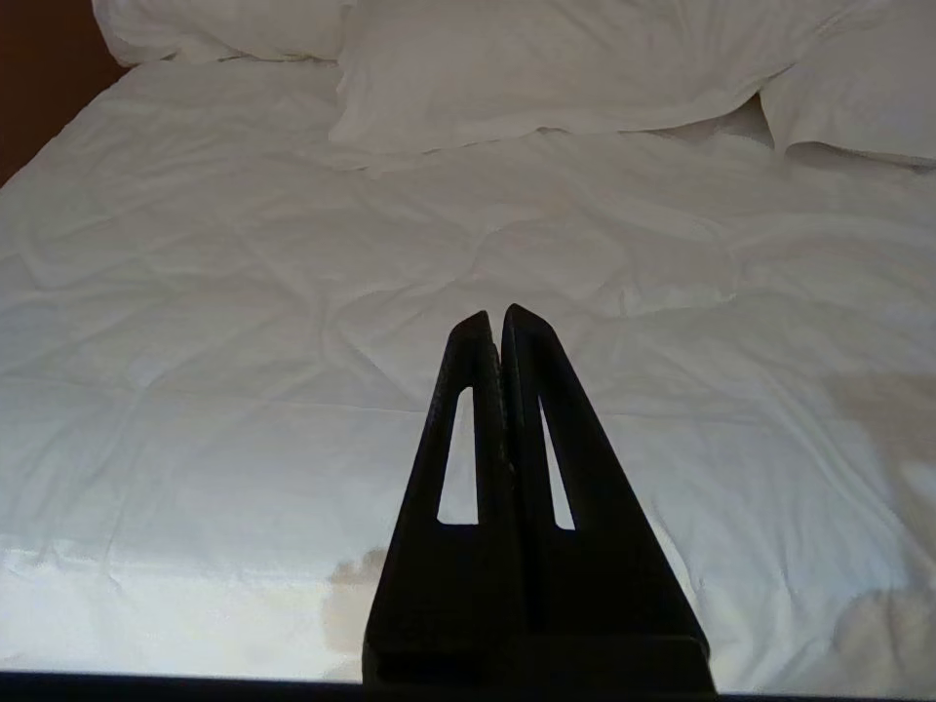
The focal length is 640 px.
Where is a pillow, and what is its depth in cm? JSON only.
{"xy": [473, 71], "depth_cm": 88.7}
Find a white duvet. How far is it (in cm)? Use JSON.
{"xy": [126, 388], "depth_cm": 58.3}
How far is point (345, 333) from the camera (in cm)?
63.0
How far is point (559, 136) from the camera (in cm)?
91.0
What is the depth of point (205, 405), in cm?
56.6
